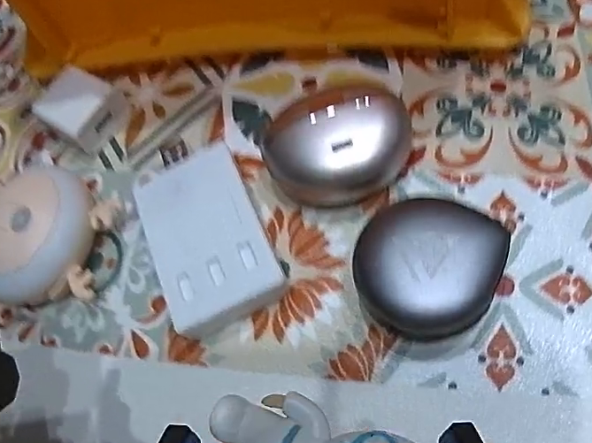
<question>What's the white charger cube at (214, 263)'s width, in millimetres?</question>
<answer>The real width of the white charger cube at (214, 263) is roughly 48 mm.</answer>
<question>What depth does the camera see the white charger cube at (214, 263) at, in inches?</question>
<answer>Relative to the camera, the white charger cube at (214, 263) sits at a depth of 8.5 in.</answer>
